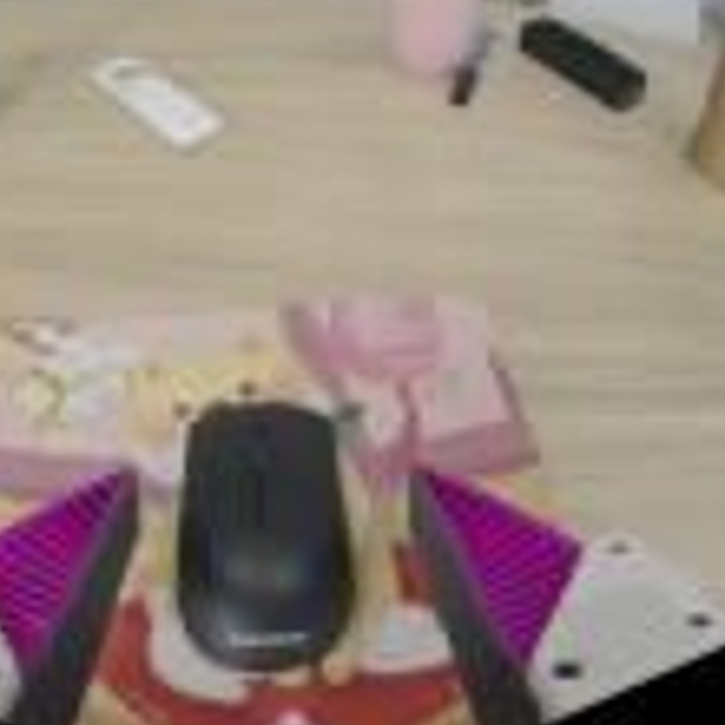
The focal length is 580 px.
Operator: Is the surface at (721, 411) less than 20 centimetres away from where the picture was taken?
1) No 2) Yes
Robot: 1
